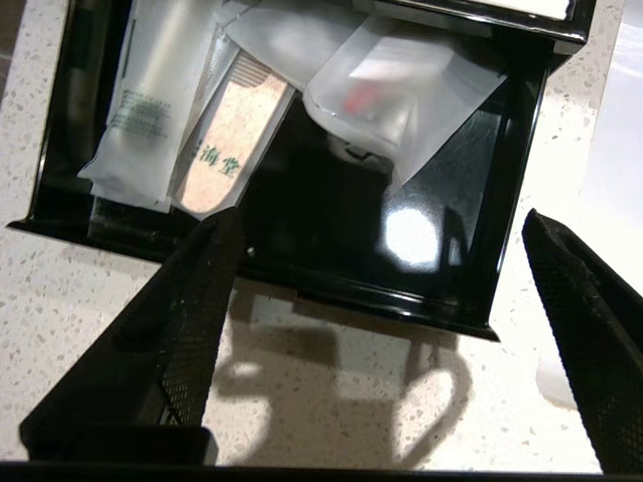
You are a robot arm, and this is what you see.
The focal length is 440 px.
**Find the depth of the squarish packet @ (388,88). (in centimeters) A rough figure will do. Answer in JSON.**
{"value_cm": 19}

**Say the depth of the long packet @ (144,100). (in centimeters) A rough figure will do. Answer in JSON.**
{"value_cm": 19}

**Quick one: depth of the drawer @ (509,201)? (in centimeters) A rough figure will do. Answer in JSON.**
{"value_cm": 18}

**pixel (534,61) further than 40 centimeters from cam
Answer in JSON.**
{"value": false}

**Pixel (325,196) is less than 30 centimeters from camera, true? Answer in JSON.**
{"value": true}

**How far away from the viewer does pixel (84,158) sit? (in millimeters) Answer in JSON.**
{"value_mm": 222}

